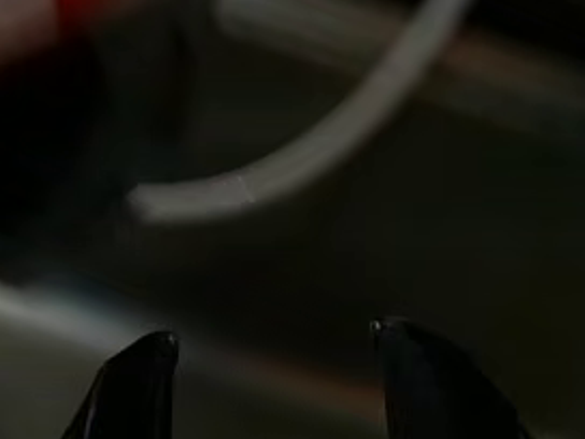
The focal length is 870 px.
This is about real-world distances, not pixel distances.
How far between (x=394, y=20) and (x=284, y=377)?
0.180 meters

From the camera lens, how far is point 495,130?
14.23 inches

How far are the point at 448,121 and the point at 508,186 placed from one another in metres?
0.039

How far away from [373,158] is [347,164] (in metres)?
0.011

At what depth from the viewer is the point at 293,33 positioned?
352 millimetres

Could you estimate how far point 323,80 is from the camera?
0.360m

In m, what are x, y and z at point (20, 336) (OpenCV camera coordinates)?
(-0.134, 0.057, 0.412)

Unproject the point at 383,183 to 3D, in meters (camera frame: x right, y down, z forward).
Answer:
(0.038, -0.015, 0.377)

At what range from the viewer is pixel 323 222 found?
39.0 cm

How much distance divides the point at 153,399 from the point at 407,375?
2.9 centimetres

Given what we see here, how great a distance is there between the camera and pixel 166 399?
9.1cm

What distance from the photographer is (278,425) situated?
0.417 m

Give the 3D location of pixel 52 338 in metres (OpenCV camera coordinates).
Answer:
(-0.118, 0.059, 0.416)

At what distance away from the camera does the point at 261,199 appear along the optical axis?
0.373m

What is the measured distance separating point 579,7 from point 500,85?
0.174 ft

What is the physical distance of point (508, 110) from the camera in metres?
0.358

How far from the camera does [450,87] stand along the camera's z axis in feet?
1.163

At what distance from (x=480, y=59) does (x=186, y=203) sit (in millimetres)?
133
